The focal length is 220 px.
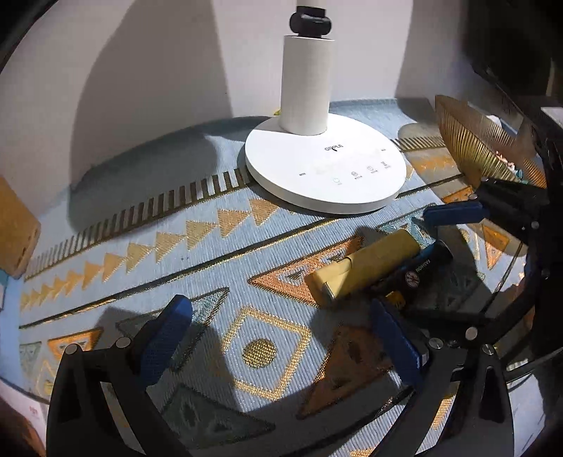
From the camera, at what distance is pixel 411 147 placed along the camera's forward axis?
0.755 ft

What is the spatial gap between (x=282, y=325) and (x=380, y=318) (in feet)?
0.177

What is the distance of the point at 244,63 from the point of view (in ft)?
0.596

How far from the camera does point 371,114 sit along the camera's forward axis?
271 millimetres

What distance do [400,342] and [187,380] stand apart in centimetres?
11.1

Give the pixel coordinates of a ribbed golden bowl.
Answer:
[471,147]

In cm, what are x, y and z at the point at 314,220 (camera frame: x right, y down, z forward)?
(2.6, -1.0, 15.8)

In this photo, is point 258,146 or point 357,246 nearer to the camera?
point 357,246

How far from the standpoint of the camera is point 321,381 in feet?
0.311

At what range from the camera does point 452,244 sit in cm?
14.5

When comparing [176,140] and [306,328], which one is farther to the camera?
[176,140]

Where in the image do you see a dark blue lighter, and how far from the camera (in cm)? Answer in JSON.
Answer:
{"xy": [418, 270], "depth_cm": 12.0}

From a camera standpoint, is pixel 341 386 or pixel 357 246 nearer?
pixel 341 386

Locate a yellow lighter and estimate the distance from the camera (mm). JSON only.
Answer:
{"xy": [366, 272], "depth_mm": 123}

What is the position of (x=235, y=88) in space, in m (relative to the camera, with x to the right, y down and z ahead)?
(-0.050, -0.168, 0.204)

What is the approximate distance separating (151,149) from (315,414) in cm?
28.6

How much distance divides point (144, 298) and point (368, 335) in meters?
0.144

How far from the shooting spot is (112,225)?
155 millimetres

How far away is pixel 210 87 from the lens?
191 mm

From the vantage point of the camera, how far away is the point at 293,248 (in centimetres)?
14.4

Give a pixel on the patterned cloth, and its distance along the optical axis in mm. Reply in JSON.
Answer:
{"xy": [218, 267], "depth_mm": 135}
